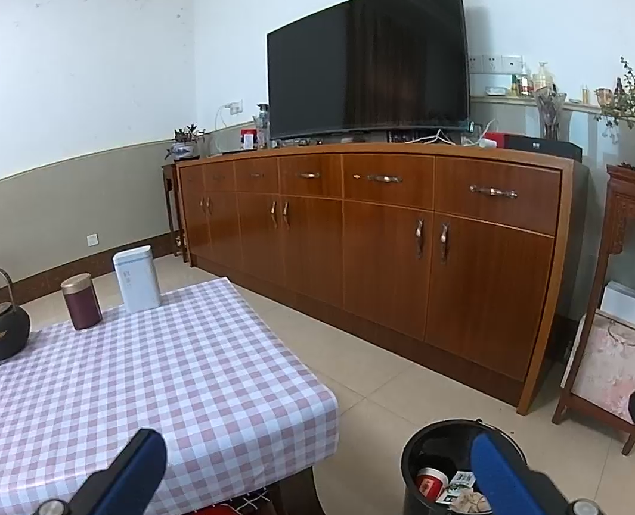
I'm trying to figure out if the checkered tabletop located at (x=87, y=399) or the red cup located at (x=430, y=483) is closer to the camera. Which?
The checkered tabletop.
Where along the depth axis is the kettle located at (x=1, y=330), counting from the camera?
About 0.506 m.
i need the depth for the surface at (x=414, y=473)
About 0.592 m.
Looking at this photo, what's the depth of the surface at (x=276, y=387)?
About 0.431 m.
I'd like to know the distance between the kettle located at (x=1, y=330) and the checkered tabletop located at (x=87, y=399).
About 0.318 m.
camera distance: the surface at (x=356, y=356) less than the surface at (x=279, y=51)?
Yes.
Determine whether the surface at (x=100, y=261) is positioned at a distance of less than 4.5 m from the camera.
Yes.
